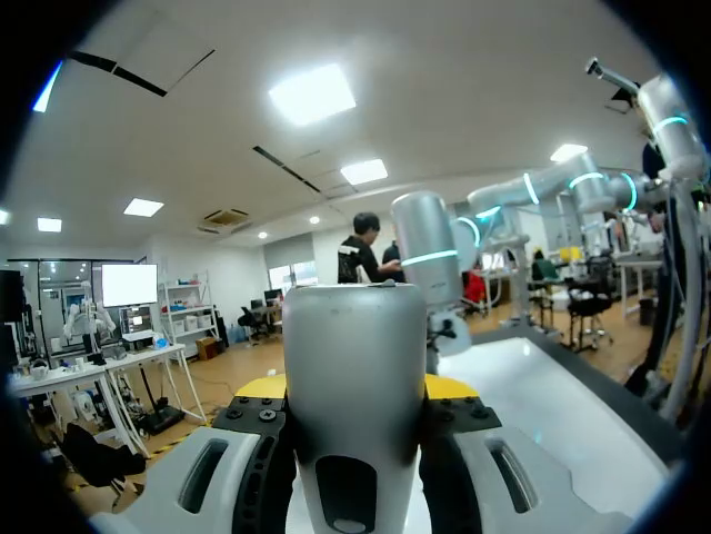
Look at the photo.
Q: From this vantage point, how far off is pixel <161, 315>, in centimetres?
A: Somewhere near 322.6 cm.
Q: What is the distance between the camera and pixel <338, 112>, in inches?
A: Estimated at 74.4 in.
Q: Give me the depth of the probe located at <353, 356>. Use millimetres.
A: 67 mm from the camera.
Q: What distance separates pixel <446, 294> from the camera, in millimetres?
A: Maybe 359 mm.
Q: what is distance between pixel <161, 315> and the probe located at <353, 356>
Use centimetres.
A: About 497.9 cm, straight-line.
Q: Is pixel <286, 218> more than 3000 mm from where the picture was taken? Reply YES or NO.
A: YES
